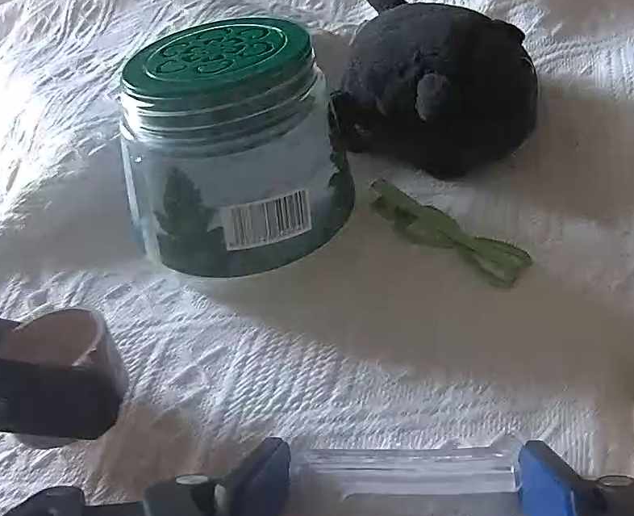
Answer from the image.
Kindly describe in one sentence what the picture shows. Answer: The picture shows a clear jar with a green lid, a round black plush toy, a green knotted strip and a pinkish ring-shaped object on a white textured cloth, with parts of a gripper visible at the bottom.
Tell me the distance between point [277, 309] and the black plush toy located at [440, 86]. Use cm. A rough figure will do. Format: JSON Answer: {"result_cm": 10}
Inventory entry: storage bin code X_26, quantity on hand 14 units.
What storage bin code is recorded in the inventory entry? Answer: The recorded storage bin code is X_26.
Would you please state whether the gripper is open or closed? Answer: The gripper is open.
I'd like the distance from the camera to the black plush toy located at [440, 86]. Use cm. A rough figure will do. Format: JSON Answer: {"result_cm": 22}
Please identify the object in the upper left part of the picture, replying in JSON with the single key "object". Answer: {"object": "clear jar with a green lid"}
